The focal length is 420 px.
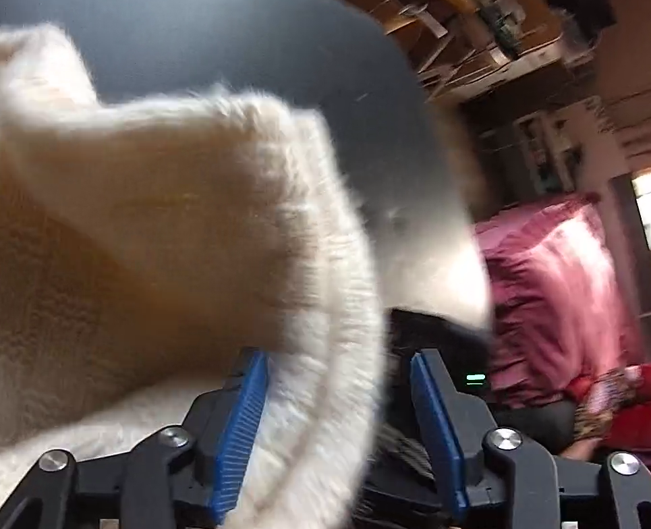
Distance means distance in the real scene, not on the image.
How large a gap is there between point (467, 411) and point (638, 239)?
2758mm

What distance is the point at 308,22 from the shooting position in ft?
1.336

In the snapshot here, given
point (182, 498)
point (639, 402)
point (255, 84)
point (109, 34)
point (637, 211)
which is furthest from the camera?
point (637, 211)

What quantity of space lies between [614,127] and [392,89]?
237.9 centimetres

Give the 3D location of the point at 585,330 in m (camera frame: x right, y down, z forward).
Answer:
(0.716, 0.191, 0.973)

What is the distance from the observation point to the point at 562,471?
0.069 m

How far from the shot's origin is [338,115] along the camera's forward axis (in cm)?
40.2

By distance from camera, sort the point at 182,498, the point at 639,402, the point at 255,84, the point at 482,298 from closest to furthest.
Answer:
1. the point at 182,498
2. the point at 255,84
3. the point at 482,298
4. the point at 639,402

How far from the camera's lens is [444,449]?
79 mm

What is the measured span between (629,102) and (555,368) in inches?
84.13

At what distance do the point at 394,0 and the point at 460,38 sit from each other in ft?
1.818

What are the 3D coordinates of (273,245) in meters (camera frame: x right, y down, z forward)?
(-0.016, -0.006, 0.123)

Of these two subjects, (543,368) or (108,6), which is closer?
(108,6)

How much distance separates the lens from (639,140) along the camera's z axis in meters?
1.965

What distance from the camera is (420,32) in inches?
48.54

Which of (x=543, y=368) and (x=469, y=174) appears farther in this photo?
(x=469, y=174)

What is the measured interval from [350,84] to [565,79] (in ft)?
7.901

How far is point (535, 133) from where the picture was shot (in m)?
2.244

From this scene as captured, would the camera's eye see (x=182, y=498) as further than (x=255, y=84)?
No

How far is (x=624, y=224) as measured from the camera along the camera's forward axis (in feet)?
6.860

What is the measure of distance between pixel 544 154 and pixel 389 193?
230.1cm

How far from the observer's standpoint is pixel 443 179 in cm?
55.1

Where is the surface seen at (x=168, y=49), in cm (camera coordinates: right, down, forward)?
(-11.7, -15.7, 26.1)
